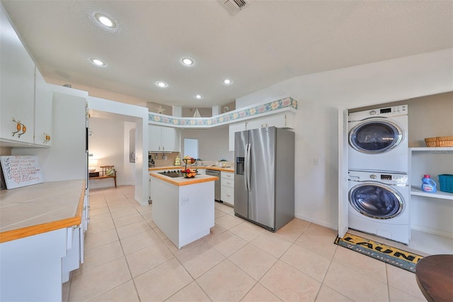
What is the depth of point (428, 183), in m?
1.903
